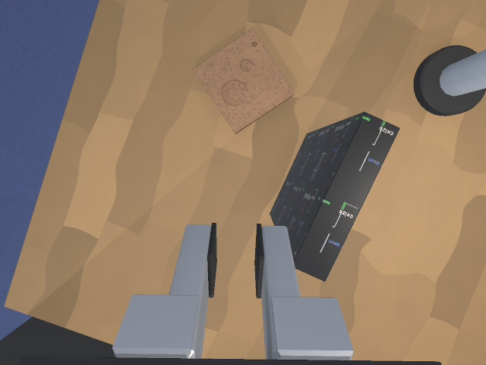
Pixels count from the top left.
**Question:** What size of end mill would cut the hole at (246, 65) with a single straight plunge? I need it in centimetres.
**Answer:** 1.7

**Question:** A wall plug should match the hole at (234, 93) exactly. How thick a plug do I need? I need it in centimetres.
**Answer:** 3.5

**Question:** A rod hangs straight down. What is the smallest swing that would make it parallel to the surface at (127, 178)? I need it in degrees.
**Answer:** 90

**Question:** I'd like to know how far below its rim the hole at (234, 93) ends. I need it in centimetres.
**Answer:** 0.4

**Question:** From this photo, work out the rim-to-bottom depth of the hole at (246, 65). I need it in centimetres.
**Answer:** 0.4

